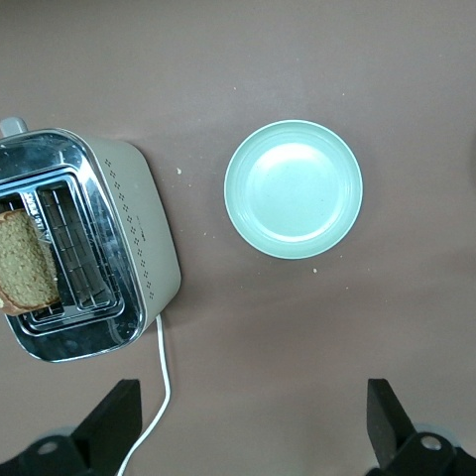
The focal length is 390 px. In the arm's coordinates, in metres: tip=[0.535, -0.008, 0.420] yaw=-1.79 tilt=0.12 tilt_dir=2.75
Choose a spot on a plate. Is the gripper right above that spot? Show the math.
Plate: pixel (293, 182)
Where the gripper would land: (278, 227)
Gap right in the picture ~ 0.022 m
Gap up in the picture ~ 0.065 m
Picture right, in the arm's axes = (cos(yaw), sin(yaw)) = (cos(-1.79), sin(-1.79)) = (-0.217, -0.976)
Picture up, in the arm's axes = (-sin(yaw), cos(yaw)) = (0.976, -0.217)
Move = gap right * picture right + gap up * picture up = 0.022 * (-0.217, -0.976) + 0.065 * (0.976, -0.217) = (0.059, -0.036) m
New position = tip + move = (0.535, -0.008) + (0.059, -0.036) = (0.594, -0.044) m
Length of the move = sqrt(0.059**2 + (-0.036)**2) = 0.069 m
Lined up (within 0.02 m)? 0.069 >= 0.02, so no
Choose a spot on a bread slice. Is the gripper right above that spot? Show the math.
Bread slice: pixel (13, 267)
Where the gripper would land: (278, 227)
Gap right in the picture ~ -0.263 m
Gap up in the picture ~ -0.001 m
Picture right, in the arm's axes = (cos(yaw), sin(yaw)) = (cos(-1.79), sin(-1.79)) = (-0.217, -0.976)
Picture up, in the arm's axes = (-sin(yaw), cos(yaw)) = (0.976, -0.217)
Move = gap right * picture right + gap up * picture up = -0.263 * (-0.217, -0.976) + (-0.001) * (0.976, -0.217) = (0.056, 0.257) m
New position = tip + move = (0.535, -0.008) + (0.056, 0.257) = (0.591, 0.249) m
Length of the move = sqrt(0.056**2 + 0.257**2) = 0.263 m
Lined up (within 0.02 m)? 0.263 >= 0.02, so no
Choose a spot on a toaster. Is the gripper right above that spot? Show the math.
Toaster: pixel (85, 187)
Where the gripper would land: (278, 227)
Gap right in the picture ~ -0.193 m
Gap up in the picture ~ 0.075 m
Picture right, in the arm's axes = (cos(yaw), sin(yaw)) = (cos(-1.79), sin(-1.79)) = (-0.217, -0.976)
Picture up, in the arm's axes = (-sin(yaw), cos(yaw)) = (0.976, -0.217)
Move = gap right * picture right + gap up * picture up = -0.193 * (-0.217, -0.976) + 0.075 * (0.976, -0.217) = (0.115, 0.172) m
New position = tip + move = (0.535, -0.008) + (0.115, 0.172) = (0.650, 0.164) m
Length of the move = sqrt(0.115**2 + 0.172**2) = 0.207 m
Lined up (within 0.02 m)? 0.207 >= 0.02, so no
